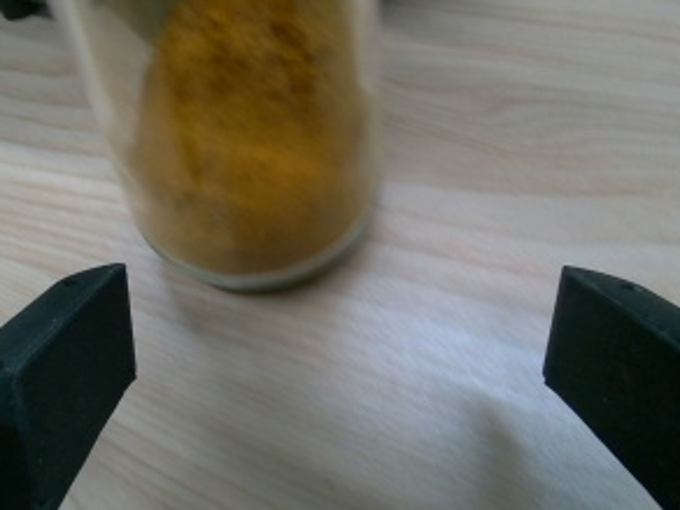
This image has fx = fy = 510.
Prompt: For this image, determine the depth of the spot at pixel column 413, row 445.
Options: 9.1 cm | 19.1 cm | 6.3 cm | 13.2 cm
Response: 13.2 cm

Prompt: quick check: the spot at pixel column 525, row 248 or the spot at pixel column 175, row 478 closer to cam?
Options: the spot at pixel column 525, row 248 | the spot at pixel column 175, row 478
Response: the spot at pixel column 175, row 478

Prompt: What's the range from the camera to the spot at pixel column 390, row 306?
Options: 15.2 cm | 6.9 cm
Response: 15.2 cm

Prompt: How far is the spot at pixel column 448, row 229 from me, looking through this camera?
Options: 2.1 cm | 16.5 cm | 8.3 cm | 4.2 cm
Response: 16.5 cm

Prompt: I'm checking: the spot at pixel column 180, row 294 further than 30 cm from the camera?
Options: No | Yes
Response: No

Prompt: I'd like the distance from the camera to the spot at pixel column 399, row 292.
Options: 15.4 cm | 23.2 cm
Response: 15.4 cm

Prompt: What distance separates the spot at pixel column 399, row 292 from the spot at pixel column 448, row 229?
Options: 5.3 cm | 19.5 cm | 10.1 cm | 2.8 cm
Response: 2.8 cm

